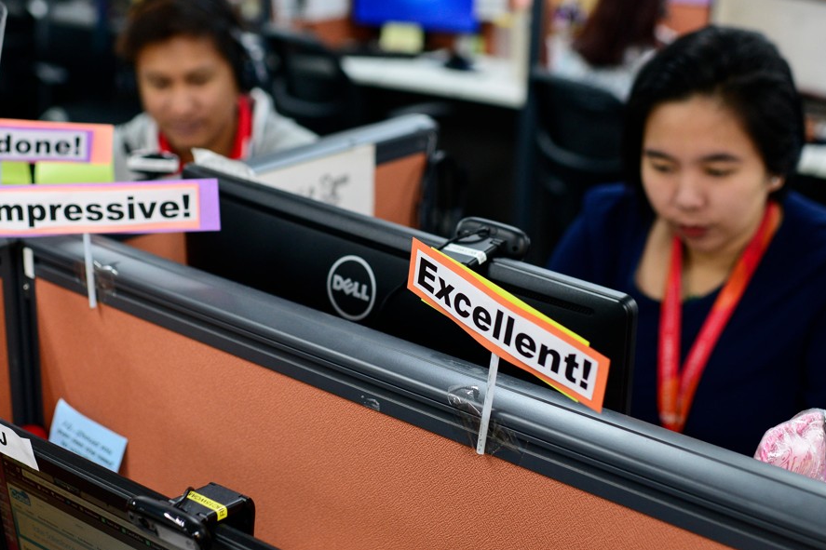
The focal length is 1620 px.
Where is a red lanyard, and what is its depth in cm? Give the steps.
Pixel: (710, 329)
Edges: (661, 421), (772, 202)
Size in the image = sqrt((772 - 661)^2 + (421 - 202)^2) = 246 px
True size ≈ 28.4 cm
Distance from the camera = focal length * true size / size in the image = 1620 * 28.4 / 246 = 187.0 cm
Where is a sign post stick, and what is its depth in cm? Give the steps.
Pixel: (488, 404)
Edges: (479, 452), (495, 355)
Size in the image = sqrt((495 - 479)^2 + (452 - 355)^2) = 98 px
True size ≈ 7.7 cm
Distance from the camera = focal length * true size / size in the image = 1620 * 7.7 / 98 = 127.3 cm
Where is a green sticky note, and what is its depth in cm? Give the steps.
Pixel: (72, 172)
Edges: (33, 172), (113, 172)
Size in the image = 113 - 33 = 80 px
True size ≈ 8.0 cm
Distance from the camera = focal length * true size / size in the image = 1620 * 8.0 / 80 = 162.0 cm
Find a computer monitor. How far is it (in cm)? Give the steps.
Pixel: (381, 277)
Edges: (189, 236), (631, 347)
Size in the image = sqrt((631 - 189)^2 + (347 - 236)^2) = 456 px
True size ≈ 41.1 cm
Distance from the camera = focal length * true size / size in the image = 1620 * 41.1 / 456 = 146.0 cm
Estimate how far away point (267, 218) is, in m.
1.528
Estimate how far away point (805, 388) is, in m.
1.850
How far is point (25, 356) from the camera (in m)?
1.584
